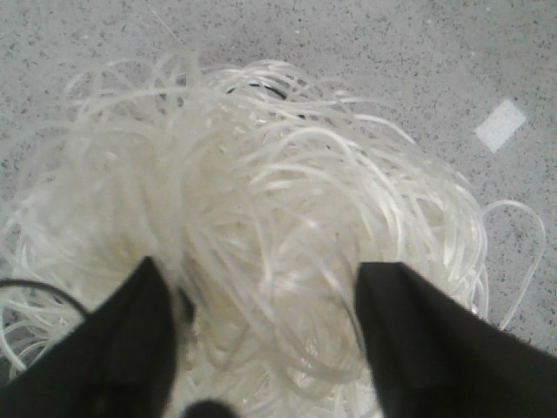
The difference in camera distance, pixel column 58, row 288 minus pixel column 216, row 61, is -8.4 centimetres.
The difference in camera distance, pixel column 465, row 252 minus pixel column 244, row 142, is 7.3 centimetres.
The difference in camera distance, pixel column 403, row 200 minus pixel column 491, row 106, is -11.9 centimetres.
